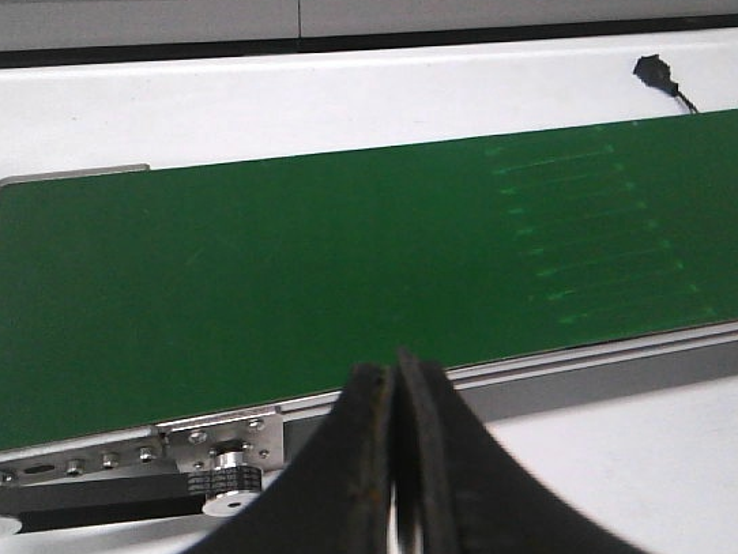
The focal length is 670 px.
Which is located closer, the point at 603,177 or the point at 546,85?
the point at 603,177

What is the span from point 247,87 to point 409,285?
263mm

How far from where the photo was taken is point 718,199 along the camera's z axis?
1.253ft

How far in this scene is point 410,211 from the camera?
0.366 metres

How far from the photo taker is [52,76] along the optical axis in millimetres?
513

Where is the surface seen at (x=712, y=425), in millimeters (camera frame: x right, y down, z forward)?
(194, 84, 377)

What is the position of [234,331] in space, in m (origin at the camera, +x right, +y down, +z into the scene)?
(-0.063, 0.026, 0.319)

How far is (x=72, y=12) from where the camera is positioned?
0.496 m

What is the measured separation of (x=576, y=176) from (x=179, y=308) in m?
0.234

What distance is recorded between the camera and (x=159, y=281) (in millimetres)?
333

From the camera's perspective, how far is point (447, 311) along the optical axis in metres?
0.331

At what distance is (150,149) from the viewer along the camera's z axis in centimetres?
47.6

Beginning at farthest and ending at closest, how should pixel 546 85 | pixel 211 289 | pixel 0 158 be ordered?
pixel 546 85, pixel 0 158, pixel 211 289

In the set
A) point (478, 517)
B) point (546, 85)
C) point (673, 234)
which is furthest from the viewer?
point (546, 85)

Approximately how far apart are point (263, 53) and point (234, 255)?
26.6 centimetres

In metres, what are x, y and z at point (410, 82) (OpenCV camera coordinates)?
(0.034, -0.157, 0.534)

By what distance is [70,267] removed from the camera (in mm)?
335

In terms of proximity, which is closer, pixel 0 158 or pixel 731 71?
pixel 0 158

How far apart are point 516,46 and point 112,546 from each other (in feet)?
1.557

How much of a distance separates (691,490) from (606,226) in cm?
14.7

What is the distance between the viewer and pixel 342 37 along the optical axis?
21.82 inches

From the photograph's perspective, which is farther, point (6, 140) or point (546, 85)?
point (546, 85)

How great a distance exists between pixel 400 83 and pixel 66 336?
329 mm
